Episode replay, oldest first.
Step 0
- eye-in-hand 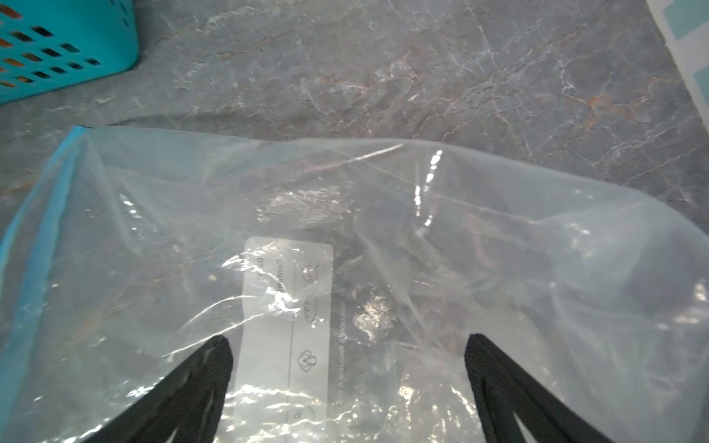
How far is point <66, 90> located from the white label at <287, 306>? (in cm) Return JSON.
{"estimate_cm": 21.5}
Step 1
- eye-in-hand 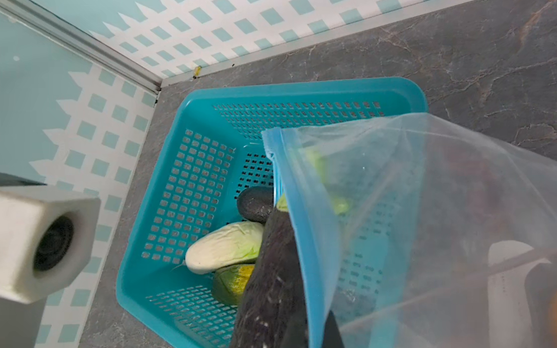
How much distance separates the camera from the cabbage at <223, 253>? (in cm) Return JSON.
{"estimate_cm": 43.2}
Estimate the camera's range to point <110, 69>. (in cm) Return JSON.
{"estimate_cm": 77.2}
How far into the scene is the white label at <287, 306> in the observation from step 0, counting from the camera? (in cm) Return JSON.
{"estimate_cm": 15.2}
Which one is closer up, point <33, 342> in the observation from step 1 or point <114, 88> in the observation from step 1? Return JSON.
{"estimate": "point <33, 342> in the observation from step 1"}
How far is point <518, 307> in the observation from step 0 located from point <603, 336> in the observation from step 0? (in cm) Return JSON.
{"estimate_cm": 5.1}
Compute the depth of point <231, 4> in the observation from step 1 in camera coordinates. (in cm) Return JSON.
{"estimate_cm": 52.8}
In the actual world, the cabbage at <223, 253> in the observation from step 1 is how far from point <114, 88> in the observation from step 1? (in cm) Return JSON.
{"estimate_cm": 53.3}
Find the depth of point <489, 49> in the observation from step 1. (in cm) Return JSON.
{"estimate_cm": 33.0}
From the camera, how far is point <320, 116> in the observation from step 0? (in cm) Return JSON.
{"estimate_cm": 17.4}
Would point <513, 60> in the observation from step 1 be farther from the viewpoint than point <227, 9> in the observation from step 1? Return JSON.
{"estimate": false}
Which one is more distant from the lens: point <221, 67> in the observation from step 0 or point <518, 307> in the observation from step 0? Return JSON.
{"estimate": "point <221, 67> in the observation from step 0"}
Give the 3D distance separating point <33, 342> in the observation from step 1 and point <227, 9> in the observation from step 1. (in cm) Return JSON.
{"estimate_cm": 50.2}
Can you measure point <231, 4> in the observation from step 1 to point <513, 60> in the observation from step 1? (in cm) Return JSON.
{"estimate_cm": 40.6}
